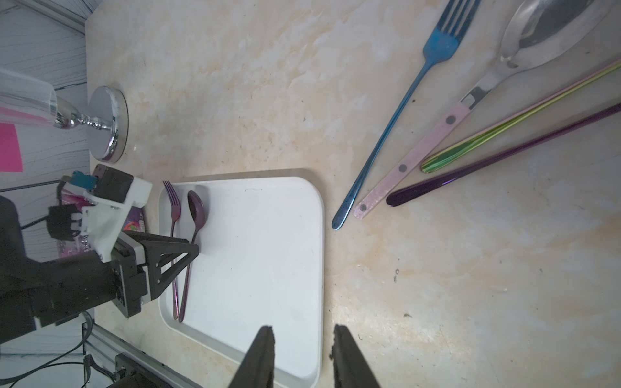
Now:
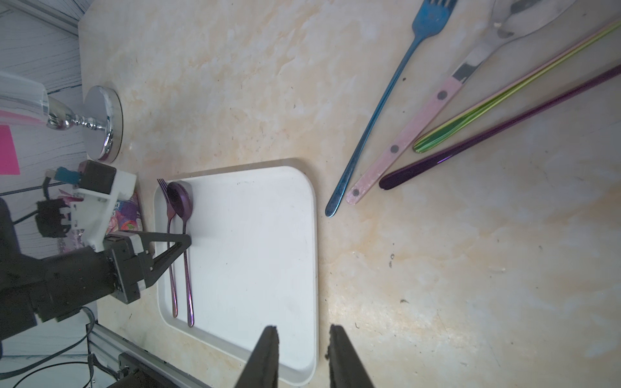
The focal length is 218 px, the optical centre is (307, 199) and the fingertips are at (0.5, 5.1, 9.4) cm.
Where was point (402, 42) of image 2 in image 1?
[412, 66]
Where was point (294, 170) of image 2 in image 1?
[303, 181]
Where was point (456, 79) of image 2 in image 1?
[464, 105]
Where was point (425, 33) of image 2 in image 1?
[435, 59]
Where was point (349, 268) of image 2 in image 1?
[354, 280]
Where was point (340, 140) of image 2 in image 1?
[348, 155]
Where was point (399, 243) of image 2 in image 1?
[404, 259]
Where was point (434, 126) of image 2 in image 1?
[441, 148]
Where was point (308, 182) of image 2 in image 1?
[317, 193]
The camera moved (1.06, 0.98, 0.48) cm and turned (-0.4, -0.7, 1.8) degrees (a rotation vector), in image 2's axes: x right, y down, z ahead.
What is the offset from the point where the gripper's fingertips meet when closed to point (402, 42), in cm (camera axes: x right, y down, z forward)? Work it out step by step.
In image 1: (412, 66)
Lens distortion: small, but non-square pixels can throw off triangulation
Depth ~ 17.7 cm
Right of the camera ~ 7.7 cm
Down from the camera ~ -11.9 cm
Offset = (right, down, depth) - fingertips = (7.7, -11.9, 17.7) - (0.5, 5.1, 9.4) = (7.2, -17.0, 8.3) cm
Between the fingers? no
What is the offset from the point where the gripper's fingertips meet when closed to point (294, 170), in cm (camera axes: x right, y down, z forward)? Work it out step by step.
In image 1: (303, 181)
Lens distortion: small, but non-square pixels can throw off triangulation
Depth ~ 22.4 cm
Right of the camera ~ -1.4 cm
Down from the camera ~ -2.8 cm
Offset = (right, down, depth) - fingertips = (-1.4, -2.8, 22.4) - (0.5, 5.1, 9.4) = (-1.9, -7.9, 13.0) cm
Between the fingers? no
